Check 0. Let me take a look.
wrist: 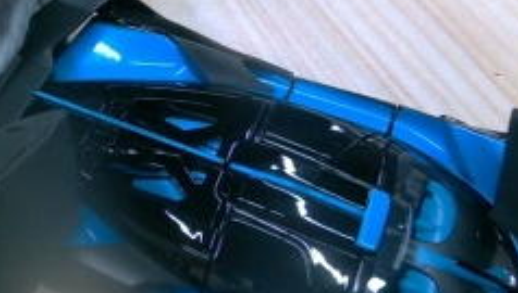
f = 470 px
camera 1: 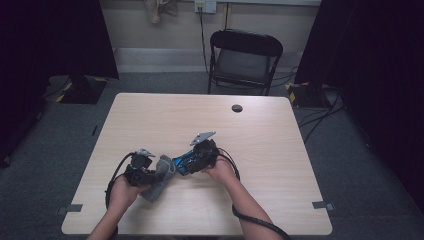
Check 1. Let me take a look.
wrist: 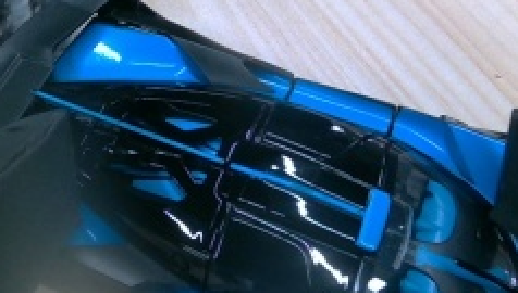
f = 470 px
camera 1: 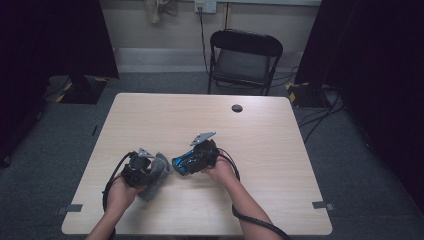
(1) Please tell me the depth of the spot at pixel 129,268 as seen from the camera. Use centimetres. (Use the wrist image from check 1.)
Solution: Somewhere near 9.1 centimeters.
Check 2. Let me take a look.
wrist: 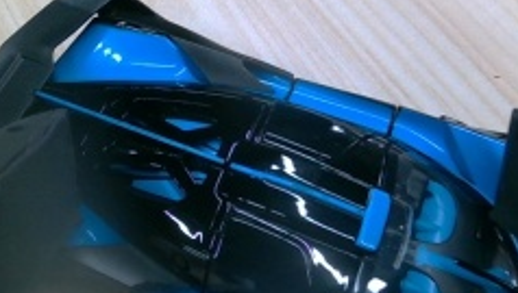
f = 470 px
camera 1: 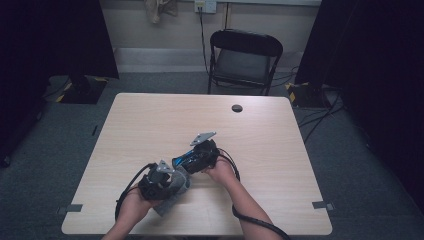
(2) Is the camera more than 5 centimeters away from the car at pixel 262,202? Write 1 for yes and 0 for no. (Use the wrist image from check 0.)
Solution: 1
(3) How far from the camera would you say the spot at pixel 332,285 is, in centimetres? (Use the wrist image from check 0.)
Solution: About 8.6 centimeters.
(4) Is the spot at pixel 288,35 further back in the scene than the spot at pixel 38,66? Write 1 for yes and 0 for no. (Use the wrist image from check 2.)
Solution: 1
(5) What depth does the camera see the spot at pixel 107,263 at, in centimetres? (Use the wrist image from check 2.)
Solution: 8.7 centimeters from the camera.
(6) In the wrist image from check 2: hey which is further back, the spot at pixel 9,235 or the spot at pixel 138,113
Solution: The spot at pixel 138,113, it's more distant.
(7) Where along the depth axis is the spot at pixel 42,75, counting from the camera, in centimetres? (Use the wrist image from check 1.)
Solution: Somewhere near 10.1 centimeters.
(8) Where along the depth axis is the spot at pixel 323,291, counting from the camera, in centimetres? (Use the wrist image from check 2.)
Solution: Somewhere near 8.5 centimeters.
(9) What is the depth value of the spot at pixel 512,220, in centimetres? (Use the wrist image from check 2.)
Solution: 8.6 centimeters, roughly.
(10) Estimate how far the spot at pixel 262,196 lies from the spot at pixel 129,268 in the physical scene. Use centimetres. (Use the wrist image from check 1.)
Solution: I'd say 2.9 centimeters.
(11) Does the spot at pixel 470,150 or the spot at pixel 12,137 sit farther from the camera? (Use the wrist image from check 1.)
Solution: Farther: the spot at pixel 470,150
